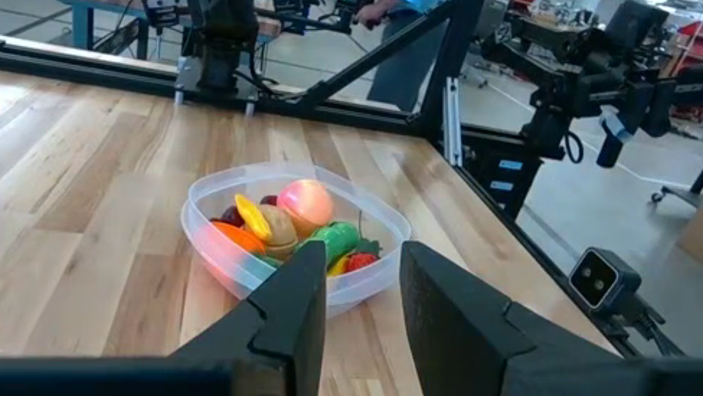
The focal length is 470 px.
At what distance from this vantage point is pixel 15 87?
1.973 ft

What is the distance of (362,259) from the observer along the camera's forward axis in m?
0.382

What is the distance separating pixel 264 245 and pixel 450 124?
521mm

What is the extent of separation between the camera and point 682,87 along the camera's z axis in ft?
2.334

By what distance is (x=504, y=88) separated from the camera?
13.894 ft

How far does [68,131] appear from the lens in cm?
52.6

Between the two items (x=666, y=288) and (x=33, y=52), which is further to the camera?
(x=666, y=288)

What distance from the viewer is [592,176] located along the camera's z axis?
4079 millimetres

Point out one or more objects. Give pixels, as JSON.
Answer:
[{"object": "green cucumber", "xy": [329, 241]}, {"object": "clear plastic bowl", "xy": [366, 280]}]

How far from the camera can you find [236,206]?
39.4 centimetres

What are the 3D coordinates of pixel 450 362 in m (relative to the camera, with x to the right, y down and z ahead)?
(0.016, 0.027, 0.078)

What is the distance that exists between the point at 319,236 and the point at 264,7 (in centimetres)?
35.1

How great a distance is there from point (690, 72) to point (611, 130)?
5.13 inches

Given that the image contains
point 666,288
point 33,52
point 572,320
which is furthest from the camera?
point 666,288

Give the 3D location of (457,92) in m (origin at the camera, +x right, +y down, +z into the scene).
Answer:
(0.181, -0.181, 0.805)

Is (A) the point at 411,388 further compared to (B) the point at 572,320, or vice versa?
(B) the point at 572,320

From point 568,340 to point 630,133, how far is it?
786 millimetres

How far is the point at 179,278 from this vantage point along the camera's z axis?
0.354m
